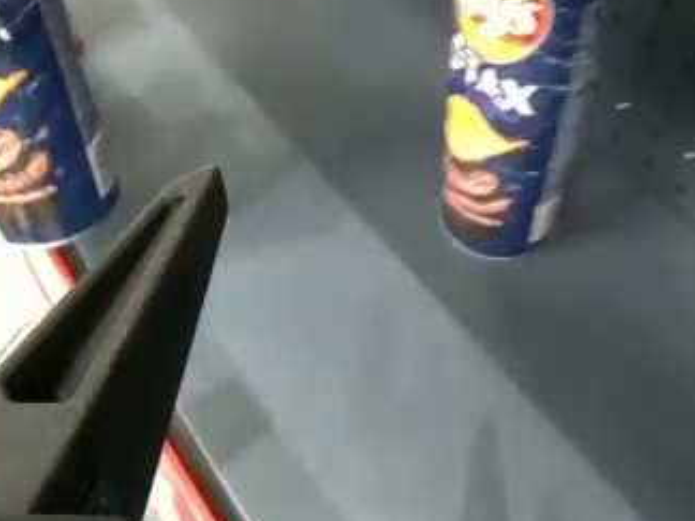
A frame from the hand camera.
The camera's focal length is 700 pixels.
Which one is farther, camera-wise: point (142, 459) or the standing can at (522, 65)?
standing can at (522, 65)
Find the distance between point (48, 264) and the camera. Measure in centimeters.
41.5
Estimate the camera's range to the held can at (33, 112). Measure in centimeters.
29.3
Need depth of point (26, 457) from the camera. Measure in centimeters.
7.6
